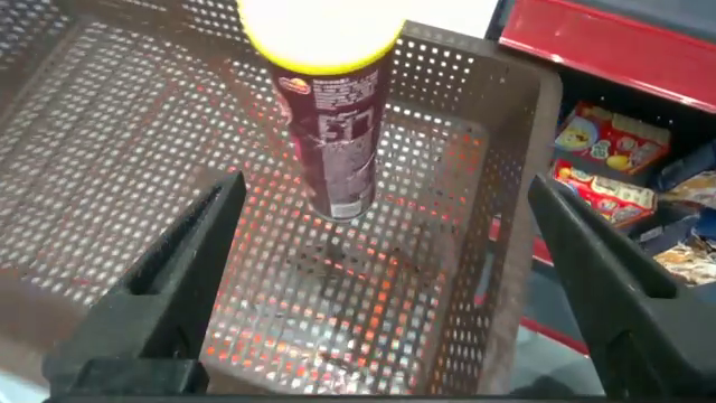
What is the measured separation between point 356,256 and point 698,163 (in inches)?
22.07

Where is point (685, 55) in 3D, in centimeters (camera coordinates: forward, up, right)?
(26.1, 10.9, 23.7)

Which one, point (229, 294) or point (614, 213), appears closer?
point (229, 294)

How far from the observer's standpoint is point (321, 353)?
1.012ft

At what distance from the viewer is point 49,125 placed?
0.371 metres

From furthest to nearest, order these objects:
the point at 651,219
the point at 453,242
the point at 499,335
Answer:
the point at 651,219, the point at 453,242, the point at 499,335

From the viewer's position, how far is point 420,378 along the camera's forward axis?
0.979 feet

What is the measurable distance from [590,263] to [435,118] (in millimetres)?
296

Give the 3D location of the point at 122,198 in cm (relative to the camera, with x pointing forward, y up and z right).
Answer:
(35.1, 0.7, -22.8)

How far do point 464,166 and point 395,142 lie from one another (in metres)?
0.072

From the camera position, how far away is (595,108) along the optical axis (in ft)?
1.845

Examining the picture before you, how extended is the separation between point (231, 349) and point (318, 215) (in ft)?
0.454

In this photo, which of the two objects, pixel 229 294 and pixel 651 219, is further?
pixel 651 219

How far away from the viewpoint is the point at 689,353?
0.215ft

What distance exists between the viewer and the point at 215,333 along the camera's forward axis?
31.3cm

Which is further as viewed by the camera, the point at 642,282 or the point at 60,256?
the point at 60,256

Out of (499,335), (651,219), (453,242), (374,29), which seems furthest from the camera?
(651,219)

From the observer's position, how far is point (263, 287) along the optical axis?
1.071ft

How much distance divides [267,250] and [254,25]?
8.55 inches

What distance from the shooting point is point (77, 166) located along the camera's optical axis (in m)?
0.360

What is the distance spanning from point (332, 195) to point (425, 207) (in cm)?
10.4

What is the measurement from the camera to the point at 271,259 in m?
0.335

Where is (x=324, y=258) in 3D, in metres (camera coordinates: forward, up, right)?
(0.336, -0.047, -0.030)
